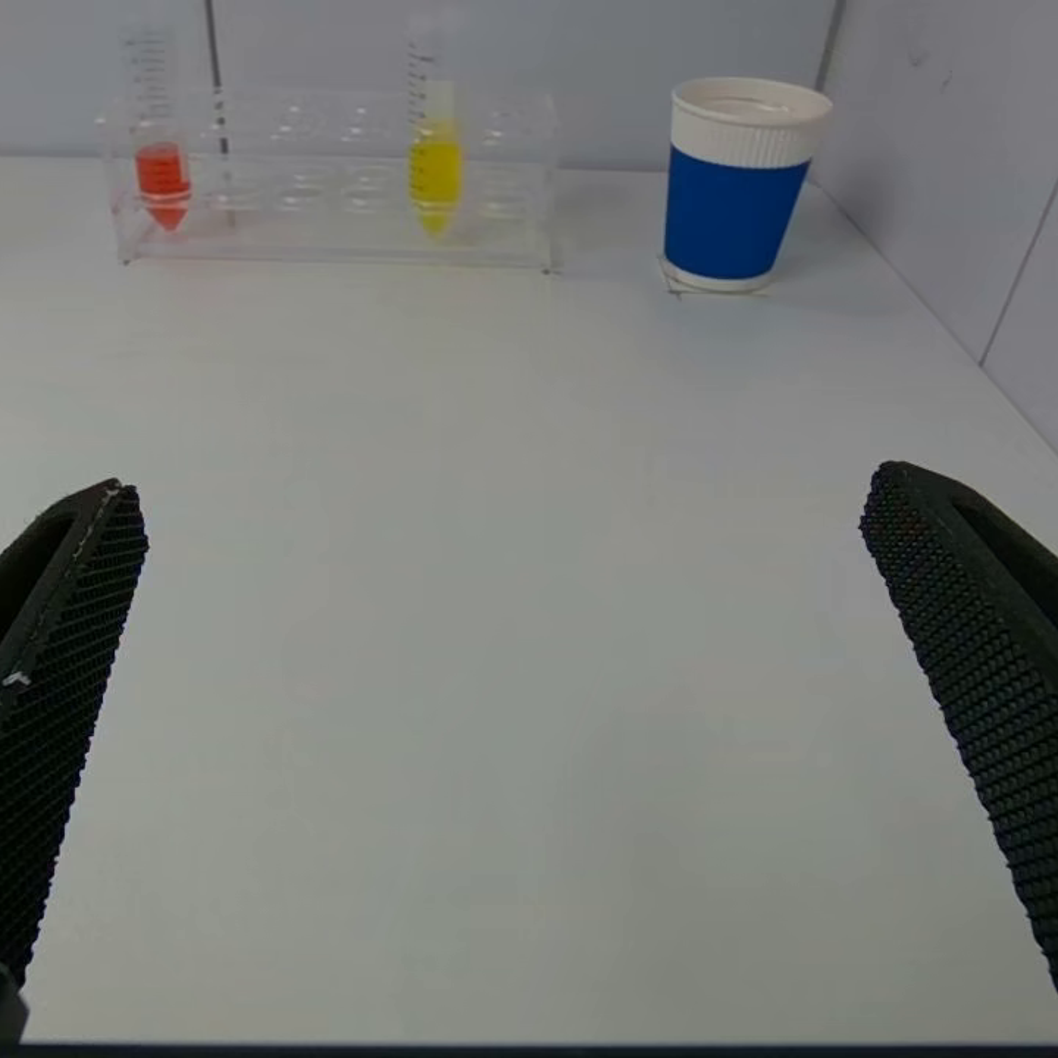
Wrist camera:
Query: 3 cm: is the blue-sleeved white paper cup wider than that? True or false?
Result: true
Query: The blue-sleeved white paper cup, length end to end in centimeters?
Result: around 11 cm
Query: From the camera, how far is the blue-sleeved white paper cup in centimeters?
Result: around 44 cm
